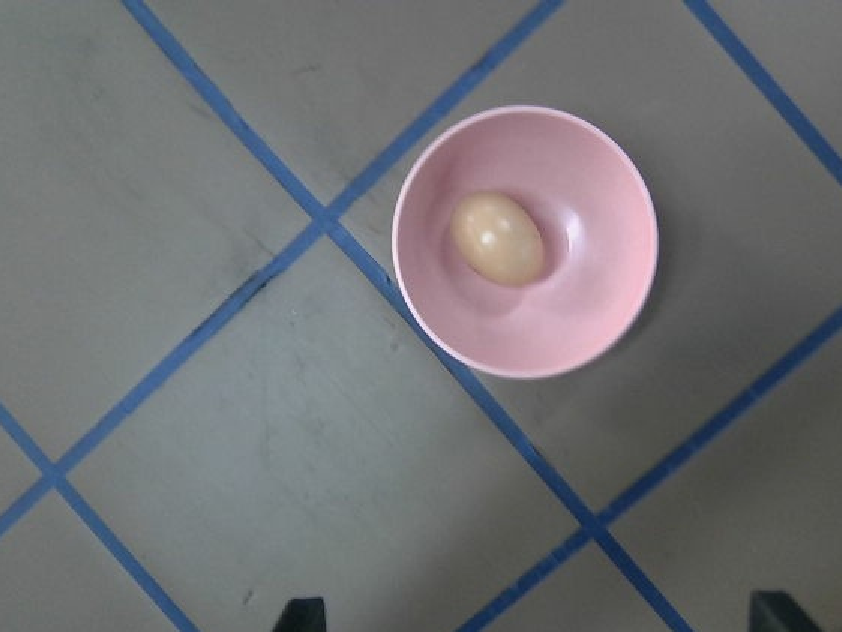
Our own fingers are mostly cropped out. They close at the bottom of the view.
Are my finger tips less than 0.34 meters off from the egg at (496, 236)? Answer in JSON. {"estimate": true}
